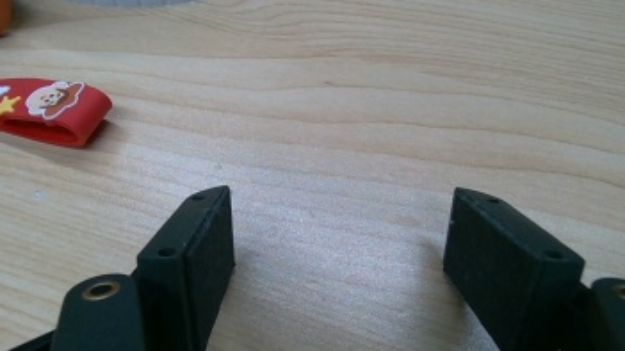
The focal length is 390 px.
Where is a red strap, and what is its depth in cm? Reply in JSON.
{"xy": [48, 111], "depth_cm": 11.4}
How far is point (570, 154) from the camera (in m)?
0.127
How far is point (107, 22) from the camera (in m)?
0.157
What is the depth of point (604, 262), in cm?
10.9
